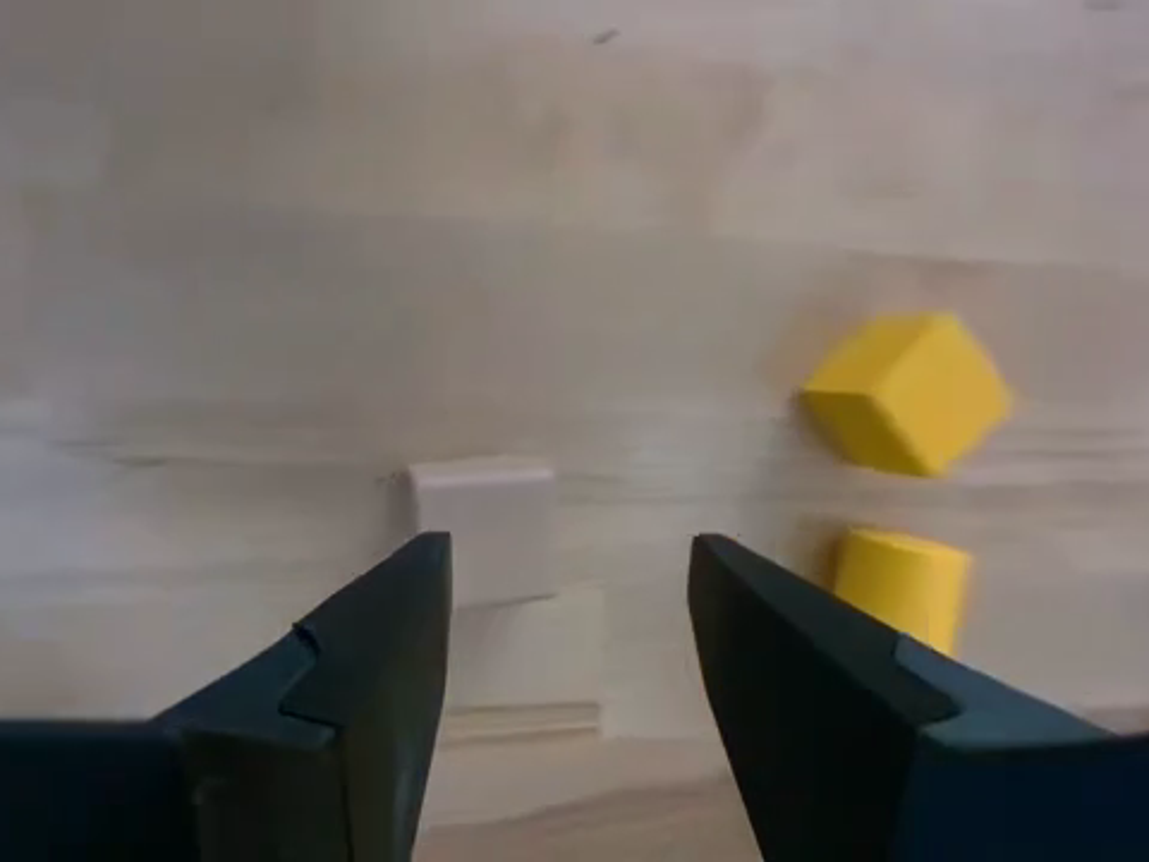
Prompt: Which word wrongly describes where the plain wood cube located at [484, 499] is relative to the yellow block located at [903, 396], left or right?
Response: right

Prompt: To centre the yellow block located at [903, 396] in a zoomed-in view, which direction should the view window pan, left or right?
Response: right

